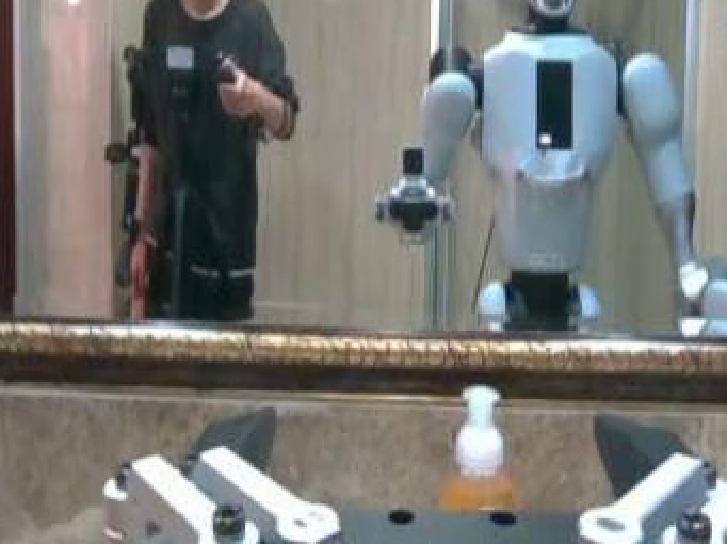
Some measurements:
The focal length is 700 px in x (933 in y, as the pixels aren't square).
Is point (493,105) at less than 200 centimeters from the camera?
Yes.
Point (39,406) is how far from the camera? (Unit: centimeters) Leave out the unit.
54.6
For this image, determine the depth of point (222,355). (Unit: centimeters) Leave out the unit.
55.0
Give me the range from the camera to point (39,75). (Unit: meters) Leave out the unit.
2.147
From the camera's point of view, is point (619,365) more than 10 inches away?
Yes.
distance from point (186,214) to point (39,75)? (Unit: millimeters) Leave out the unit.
1278
